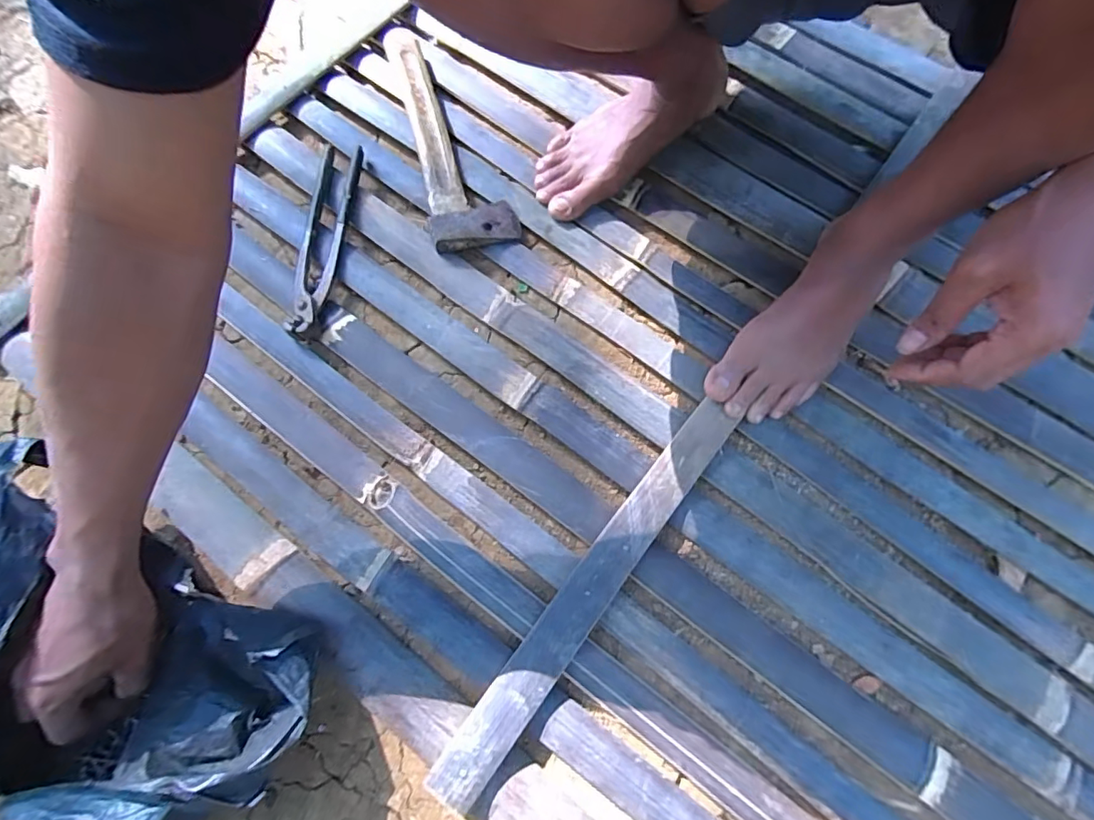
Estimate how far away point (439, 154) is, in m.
0.534
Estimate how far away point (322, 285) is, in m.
0.506
